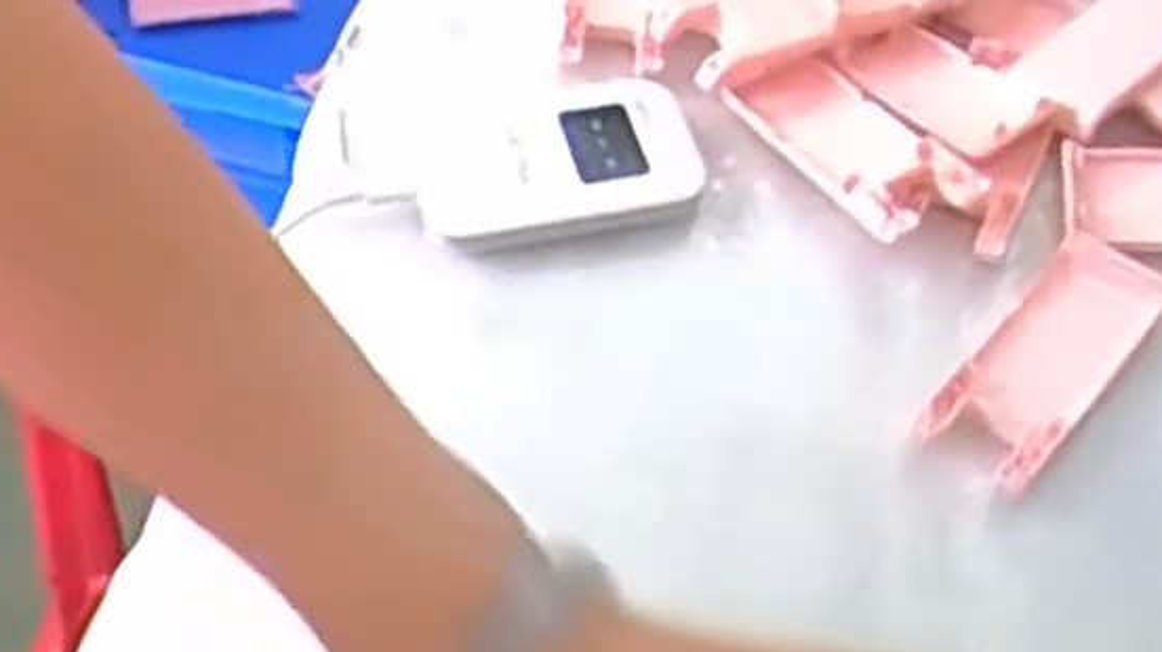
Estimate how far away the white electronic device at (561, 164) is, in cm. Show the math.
Opposite edges: (415, 204), (701, 155)
Actual size ≈ 9.9 cm
Apparent size = √((701 − 415)² + (204 − 155)²) = 290 px
Focal length ≈ 1570 px
Distance from the camera = focal length × actual size / apparent size = 1570 × 9.9 / 290 = 53.6 cm
